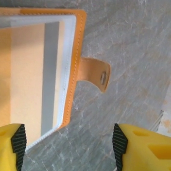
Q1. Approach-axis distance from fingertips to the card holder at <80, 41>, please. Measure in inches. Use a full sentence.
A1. For the fingertips to be even with the card holder at <80, 41>, the arm must advance 3.0 in.

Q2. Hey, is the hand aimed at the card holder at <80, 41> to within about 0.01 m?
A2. no

